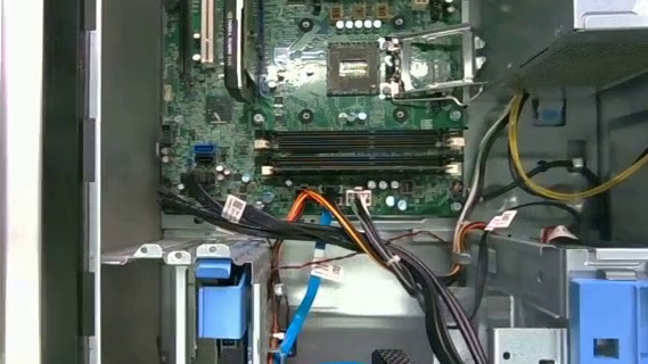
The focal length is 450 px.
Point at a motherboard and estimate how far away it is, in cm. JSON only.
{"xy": [314, 69], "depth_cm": 36.9}
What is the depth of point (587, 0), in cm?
21.6
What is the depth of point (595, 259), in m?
0.211
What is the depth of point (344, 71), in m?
0.366
